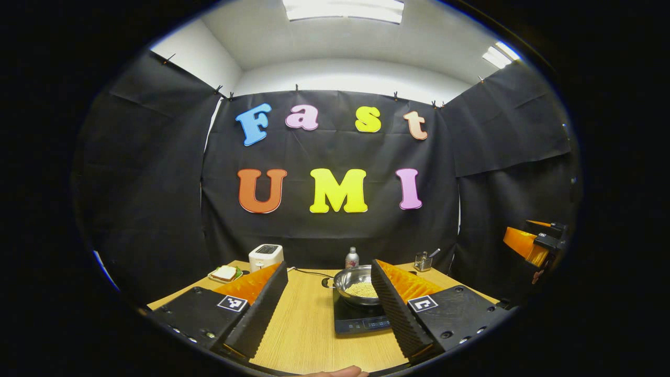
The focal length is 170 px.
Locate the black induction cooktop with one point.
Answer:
(358,321)

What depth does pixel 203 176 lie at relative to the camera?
876 mm

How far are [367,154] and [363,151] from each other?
0.113ft

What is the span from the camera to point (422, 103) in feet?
3.54

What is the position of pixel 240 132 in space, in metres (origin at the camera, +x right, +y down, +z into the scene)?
(-0.646, -0.474, 0.959)

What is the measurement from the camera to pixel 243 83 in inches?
43.52

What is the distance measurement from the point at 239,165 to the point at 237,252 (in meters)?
0.63

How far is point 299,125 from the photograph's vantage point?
99.3 cm

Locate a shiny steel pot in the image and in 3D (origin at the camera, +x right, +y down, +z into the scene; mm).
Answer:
(355, 284), at (75, 373, 511)

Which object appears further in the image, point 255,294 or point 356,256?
point 356,256

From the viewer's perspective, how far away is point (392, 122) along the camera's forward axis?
1041mm

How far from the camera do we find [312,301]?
48.8 centimetres

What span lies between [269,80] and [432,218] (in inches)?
72.20

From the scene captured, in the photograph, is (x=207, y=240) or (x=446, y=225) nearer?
(x=207, y=240)

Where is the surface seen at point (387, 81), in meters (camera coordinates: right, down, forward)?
(0.491, -1.151, 1.159)

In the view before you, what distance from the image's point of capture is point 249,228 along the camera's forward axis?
0.91 metres

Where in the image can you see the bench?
[306, 324]

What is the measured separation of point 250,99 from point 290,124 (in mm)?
466

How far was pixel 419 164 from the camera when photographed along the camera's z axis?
100.3cm

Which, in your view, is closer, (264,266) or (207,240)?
(264,266)
